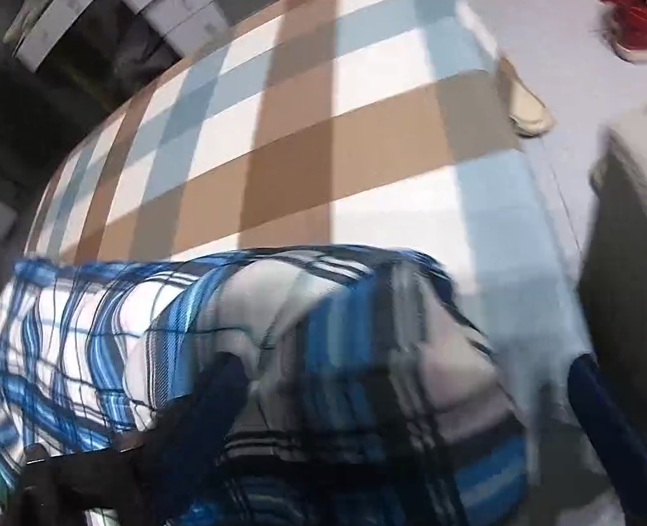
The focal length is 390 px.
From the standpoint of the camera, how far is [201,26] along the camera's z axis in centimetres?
121.2

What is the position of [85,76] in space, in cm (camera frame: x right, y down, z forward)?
(-120.4, -84.6, 148.1)

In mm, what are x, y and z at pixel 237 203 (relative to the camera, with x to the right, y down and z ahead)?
(-57, -38, 249)

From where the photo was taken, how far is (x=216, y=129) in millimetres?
307

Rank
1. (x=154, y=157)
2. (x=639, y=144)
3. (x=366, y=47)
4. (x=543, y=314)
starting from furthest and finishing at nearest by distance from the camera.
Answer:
(x=154, y=157)
(x=366, y=47)
(x=543, y=314)
(x=639, y=144)

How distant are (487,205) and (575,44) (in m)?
0.878

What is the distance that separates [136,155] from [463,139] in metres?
0.350

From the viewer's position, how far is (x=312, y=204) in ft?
0.702

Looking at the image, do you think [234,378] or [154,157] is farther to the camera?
[154,157]

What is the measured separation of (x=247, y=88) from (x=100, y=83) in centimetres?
175.0

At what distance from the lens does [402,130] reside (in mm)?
200

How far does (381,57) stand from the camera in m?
0.236

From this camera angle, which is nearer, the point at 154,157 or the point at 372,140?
the point at 372,140

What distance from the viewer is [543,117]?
0.635 meters

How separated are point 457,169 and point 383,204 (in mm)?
40

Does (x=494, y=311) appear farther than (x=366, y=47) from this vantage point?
No

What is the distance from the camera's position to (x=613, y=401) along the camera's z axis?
68mm

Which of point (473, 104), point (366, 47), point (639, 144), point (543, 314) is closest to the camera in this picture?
point (639, 144)

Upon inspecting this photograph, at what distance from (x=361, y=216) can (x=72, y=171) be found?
54.8 cm

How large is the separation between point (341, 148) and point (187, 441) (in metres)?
0.180

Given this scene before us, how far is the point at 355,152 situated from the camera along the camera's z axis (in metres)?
0.211

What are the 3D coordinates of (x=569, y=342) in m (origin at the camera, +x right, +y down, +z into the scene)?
(0.088, 0.031, 0.120)

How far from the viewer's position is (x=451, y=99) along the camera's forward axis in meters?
0.190
